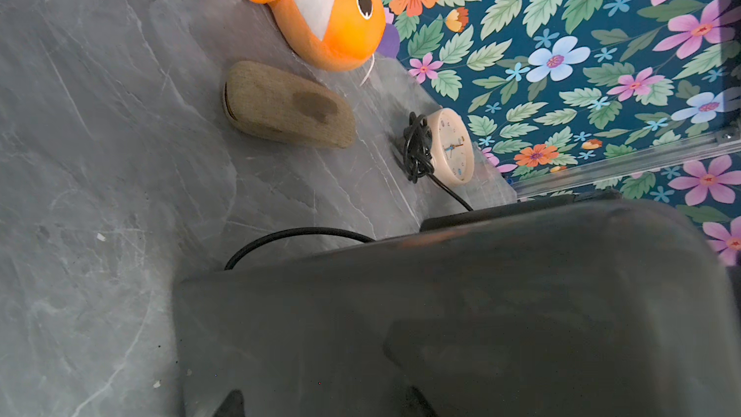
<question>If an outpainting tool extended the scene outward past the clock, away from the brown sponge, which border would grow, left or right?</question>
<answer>right</answer>
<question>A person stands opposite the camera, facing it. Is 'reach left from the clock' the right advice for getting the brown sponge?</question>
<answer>no</answer>
